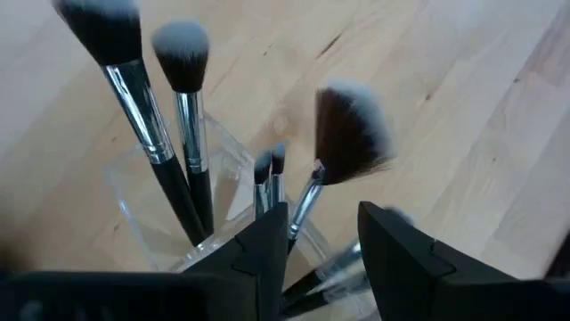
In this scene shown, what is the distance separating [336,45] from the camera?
236 millimetres

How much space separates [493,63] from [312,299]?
0.240 m

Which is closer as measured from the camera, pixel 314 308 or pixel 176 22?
pixel 314 308

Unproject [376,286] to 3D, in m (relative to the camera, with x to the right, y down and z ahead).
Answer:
(0.027, 0.037, 0.087)

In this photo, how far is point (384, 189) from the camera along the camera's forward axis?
0.220 meters

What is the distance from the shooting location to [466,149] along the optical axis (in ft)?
0.746

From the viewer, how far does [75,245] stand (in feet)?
0.672

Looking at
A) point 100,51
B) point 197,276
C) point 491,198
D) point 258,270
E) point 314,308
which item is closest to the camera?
point 197,276

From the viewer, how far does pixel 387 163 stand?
22.3 centimetres

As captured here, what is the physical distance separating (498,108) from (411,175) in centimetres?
9.5

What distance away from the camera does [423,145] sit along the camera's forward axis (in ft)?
0.743

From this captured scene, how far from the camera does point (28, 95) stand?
0.220m

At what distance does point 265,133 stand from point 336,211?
0.080 metres

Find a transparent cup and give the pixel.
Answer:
(152, 209)

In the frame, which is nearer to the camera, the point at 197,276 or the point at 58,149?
the point at 197,276

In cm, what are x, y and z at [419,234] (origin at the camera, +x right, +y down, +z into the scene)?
(3.6, 1.9, 7.8)

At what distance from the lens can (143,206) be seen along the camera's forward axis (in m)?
0.211

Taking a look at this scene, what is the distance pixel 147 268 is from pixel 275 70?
0.176 m
